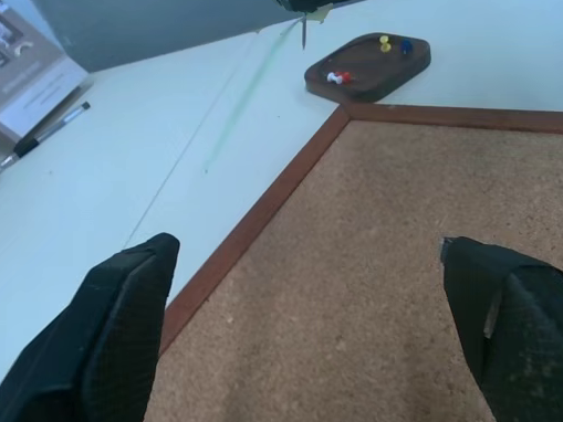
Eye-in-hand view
Need the closer of point (232, 340) and point (198, 261) to the camera. -> Point (232, 340) is closer.
Need the closer of point (19, 108) and point (428, 62) to the camera. -> Point (428, 62) is closer.
Need the closer of point (546, 253) and point (436, 148) to the camera. -> Point (546, 253) is closer.
Please compute the straight-line distance between point (153, 325) and point (198, 261). A rough figure will do. -> ~19 centimeters
